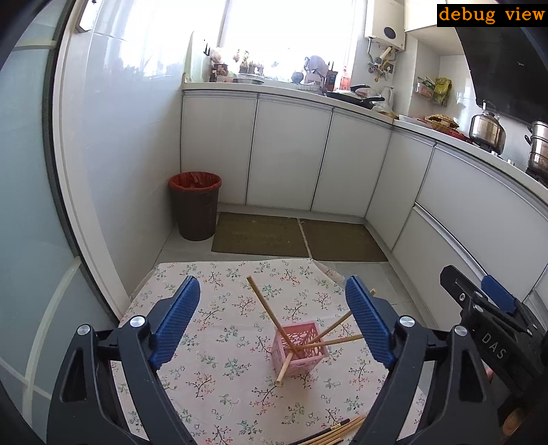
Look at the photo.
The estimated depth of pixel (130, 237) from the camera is 63 cm.
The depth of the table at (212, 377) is 31 cm.
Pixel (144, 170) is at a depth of 68 cm.
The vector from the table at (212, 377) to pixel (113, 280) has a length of 30 cm.
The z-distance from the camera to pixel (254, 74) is 131 cm.
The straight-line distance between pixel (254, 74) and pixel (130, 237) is 142 cm.
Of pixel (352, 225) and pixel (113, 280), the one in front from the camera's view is pixel (113, 280).
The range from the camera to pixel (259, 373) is 33 cm.
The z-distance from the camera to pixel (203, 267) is 54 cm.
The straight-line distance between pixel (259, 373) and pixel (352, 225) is 125 cm.
